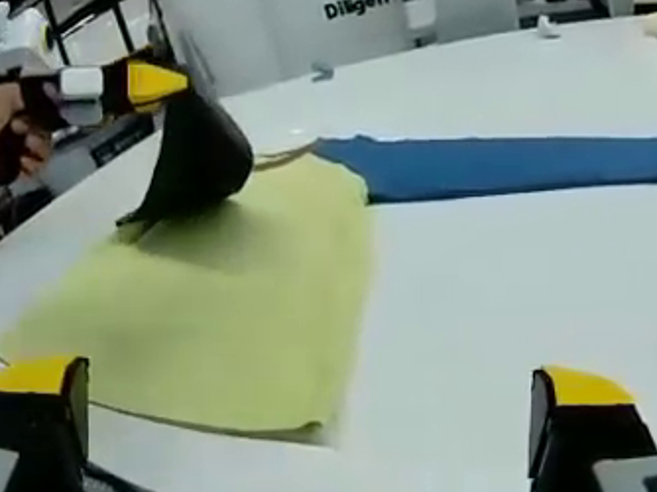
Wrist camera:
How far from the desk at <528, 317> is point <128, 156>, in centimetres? 104.1 cm.
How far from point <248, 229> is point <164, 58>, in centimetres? 268.7 cm.
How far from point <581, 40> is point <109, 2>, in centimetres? 422.6 cm.
